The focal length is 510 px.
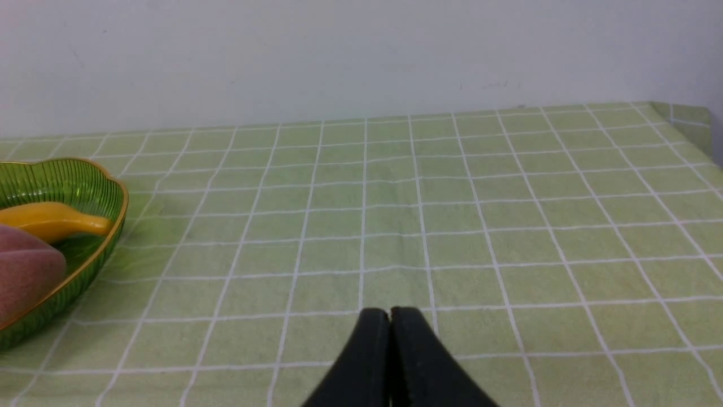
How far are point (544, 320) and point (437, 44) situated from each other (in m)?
0.320

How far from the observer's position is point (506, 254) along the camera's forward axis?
1.188 ft

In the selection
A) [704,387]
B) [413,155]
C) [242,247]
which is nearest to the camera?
[704,387]

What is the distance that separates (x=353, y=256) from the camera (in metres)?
0.367

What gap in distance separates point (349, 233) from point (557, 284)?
0.151 m

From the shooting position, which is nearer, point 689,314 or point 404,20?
point 689,314

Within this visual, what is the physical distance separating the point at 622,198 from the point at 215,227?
1.062 ft

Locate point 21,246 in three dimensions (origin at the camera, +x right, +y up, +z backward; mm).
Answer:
(-220, -21, -322)

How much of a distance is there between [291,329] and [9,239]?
186 mm

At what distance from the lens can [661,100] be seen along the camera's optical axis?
56.1cm

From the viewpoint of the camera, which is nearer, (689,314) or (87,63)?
(689,314)

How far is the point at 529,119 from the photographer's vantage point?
1.754ft

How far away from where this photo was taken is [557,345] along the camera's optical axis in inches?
11.67

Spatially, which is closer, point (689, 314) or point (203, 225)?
point (689, 314)

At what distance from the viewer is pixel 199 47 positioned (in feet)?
1.707

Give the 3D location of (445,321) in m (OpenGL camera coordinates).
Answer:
(0.045, -0.067, -0.314)

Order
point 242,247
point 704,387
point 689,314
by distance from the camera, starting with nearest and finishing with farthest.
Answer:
point 704,387 < point 689,314 < point 242,247

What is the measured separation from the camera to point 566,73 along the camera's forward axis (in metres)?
0.543

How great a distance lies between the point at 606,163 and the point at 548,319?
20.8 cm

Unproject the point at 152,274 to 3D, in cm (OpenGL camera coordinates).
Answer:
(-15.4, -4.3, -36.1)

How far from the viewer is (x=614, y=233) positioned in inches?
14.81

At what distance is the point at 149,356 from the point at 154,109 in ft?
1.126

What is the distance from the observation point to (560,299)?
0.325 meters
